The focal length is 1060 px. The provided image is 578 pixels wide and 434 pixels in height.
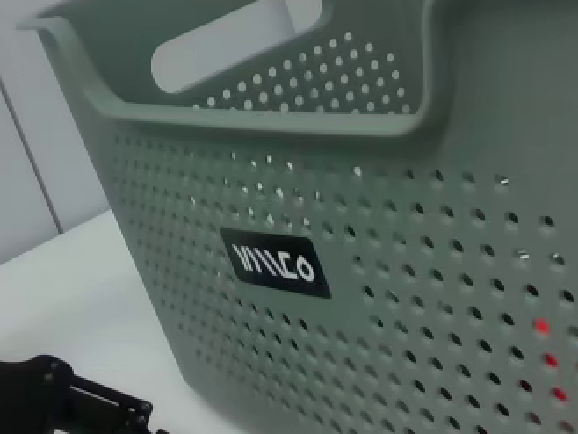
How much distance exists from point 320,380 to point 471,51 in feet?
0.553

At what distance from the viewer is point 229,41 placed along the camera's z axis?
2.847 ft

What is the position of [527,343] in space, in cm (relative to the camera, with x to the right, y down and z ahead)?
(6.2, 3.3, 28.8)

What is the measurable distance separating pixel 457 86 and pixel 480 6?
24 mm

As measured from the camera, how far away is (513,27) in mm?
234

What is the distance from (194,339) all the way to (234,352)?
3.9 cm

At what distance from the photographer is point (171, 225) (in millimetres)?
420

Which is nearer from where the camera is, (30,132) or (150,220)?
(150,220)

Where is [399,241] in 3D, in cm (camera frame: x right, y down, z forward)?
(3.1, 0.7, 30.7)

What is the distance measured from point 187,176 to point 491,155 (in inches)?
6.02

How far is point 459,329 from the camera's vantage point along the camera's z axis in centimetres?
30.5

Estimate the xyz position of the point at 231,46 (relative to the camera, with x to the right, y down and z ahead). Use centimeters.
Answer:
(-4.7, -14.0, 86.9)

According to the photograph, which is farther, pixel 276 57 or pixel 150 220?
pixel 276 57

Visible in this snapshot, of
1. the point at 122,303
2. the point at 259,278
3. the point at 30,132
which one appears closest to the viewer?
the point at 259,278

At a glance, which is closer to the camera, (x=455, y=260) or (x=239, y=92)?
(x=455, y=260)

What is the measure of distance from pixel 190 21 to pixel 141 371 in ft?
0.604

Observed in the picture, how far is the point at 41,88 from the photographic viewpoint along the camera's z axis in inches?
31.36

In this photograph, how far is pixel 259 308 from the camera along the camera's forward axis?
0.390 meters

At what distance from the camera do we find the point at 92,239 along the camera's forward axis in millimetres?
782

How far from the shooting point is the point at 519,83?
24.2 cm

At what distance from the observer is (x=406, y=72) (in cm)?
59.4

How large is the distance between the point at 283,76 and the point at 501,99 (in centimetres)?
31.7

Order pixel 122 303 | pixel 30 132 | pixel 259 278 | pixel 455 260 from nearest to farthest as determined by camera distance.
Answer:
pixel 455 260
pixel 259 278
pixel 122 303
pixel 30 132
